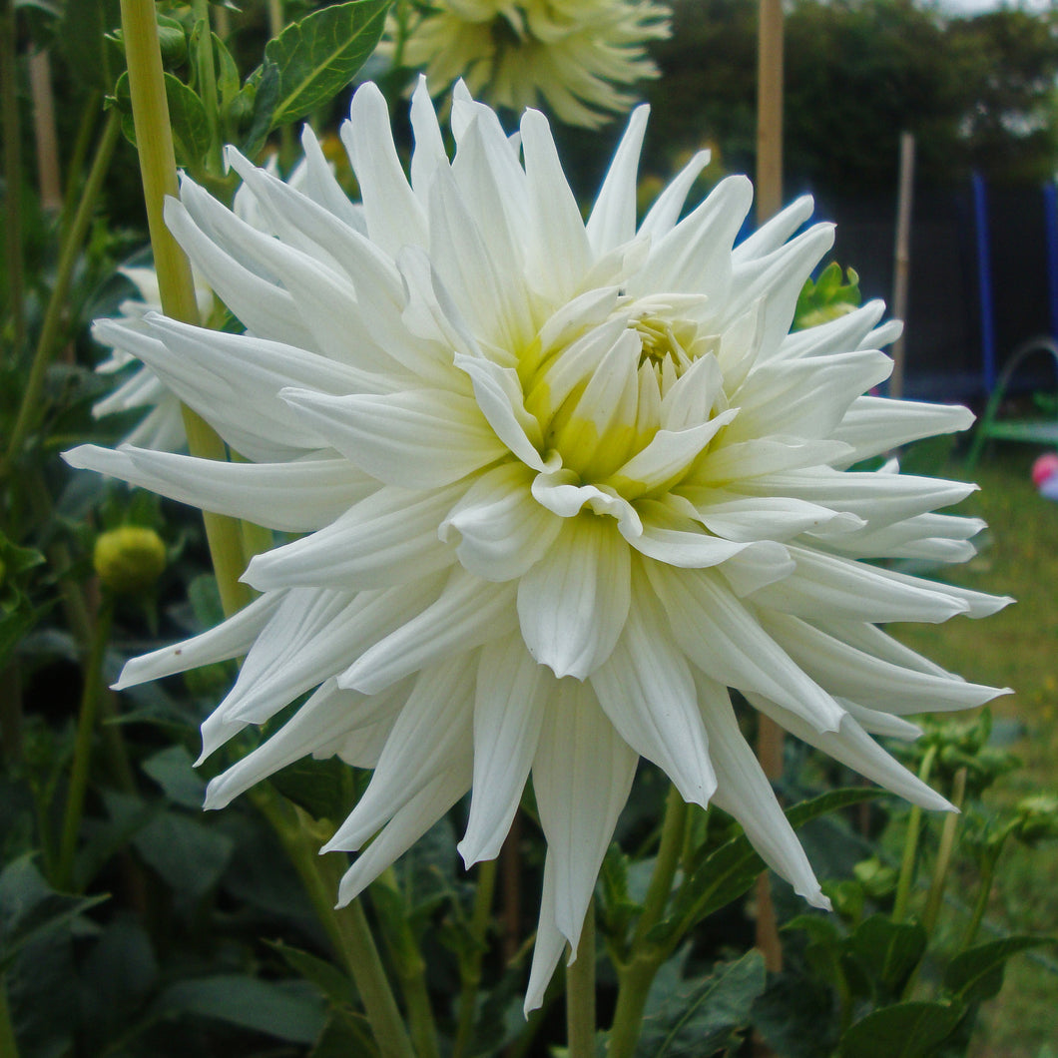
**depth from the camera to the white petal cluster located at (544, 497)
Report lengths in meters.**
Looks like 0.333m.

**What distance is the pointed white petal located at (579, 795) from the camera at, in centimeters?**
It's 33.8cm away.

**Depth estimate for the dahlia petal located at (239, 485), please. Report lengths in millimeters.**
That's 328mm.

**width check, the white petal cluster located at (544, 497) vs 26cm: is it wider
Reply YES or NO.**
NO.

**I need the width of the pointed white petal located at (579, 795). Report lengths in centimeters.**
That'd be about 1.9cm.

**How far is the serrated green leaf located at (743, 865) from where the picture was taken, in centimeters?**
About 39.1cm.

